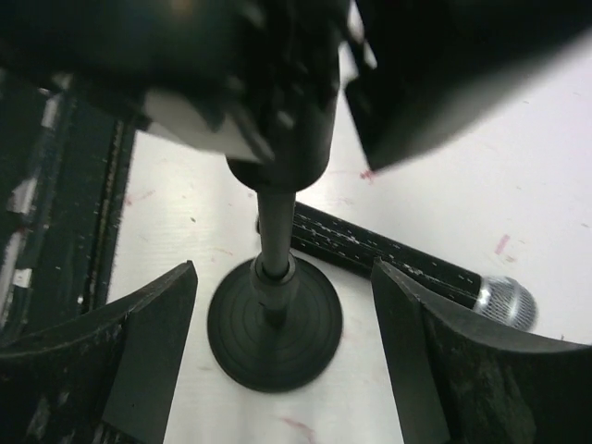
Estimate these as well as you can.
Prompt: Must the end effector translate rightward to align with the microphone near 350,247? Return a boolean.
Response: True

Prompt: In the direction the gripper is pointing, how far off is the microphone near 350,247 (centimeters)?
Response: 9.2 cm.

